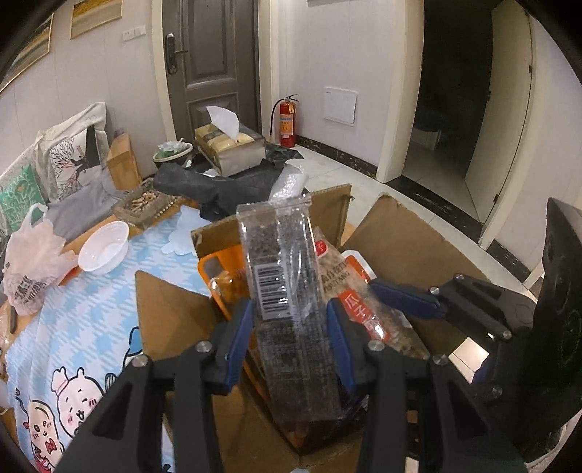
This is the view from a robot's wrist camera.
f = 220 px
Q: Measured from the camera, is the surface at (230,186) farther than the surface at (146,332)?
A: Yes
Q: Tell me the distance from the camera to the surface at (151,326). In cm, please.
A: 9.9 cm
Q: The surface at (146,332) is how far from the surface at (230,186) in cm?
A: 30.2 cm
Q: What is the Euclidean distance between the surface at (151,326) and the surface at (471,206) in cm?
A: 204.6 cm
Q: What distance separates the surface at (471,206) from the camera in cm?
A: 135.5 cm
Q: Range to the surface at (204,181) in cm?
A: 35.1 cm
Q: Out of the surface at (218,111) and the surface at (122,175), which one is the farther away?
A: The surface at (122,175)
